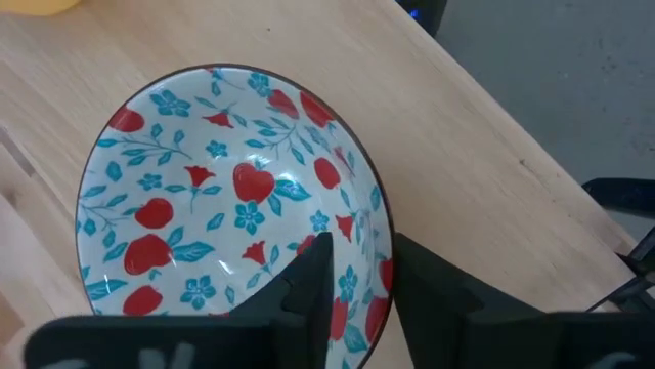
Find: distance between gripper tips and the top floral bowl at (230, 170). approx 68 millimeters
